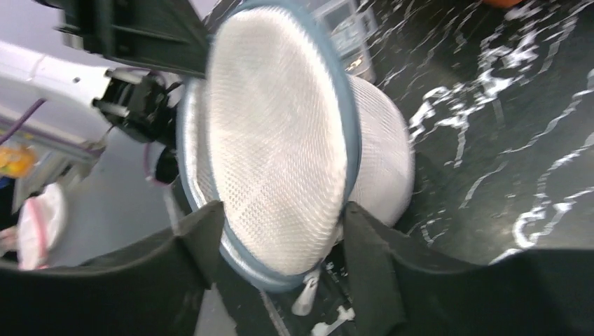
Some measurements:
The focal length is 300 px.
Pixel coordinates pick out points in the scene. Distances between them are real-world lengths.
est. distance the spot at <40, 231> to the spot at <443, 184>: 77.8 centimeters
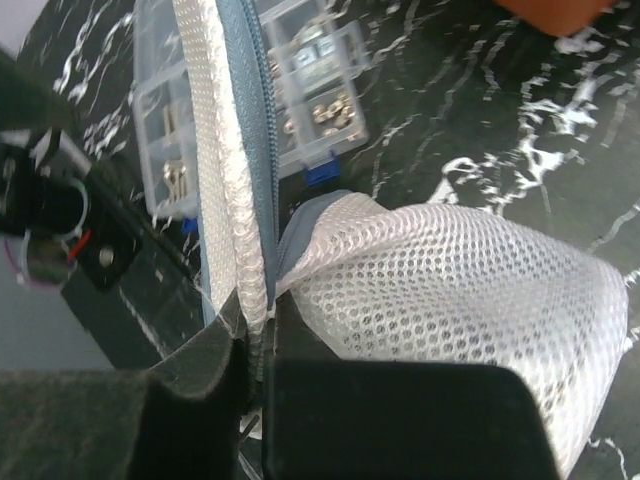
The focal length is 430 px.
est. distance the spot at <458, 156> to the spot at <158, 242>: 28.1 centimeters
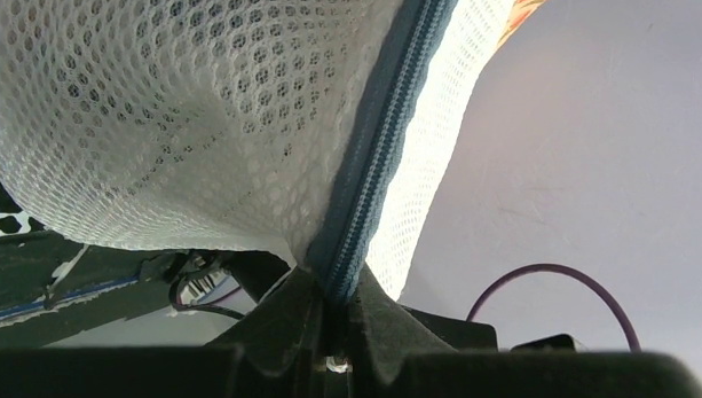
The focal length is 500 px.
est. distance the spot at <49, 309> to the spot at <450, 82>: 30.9 centimeters
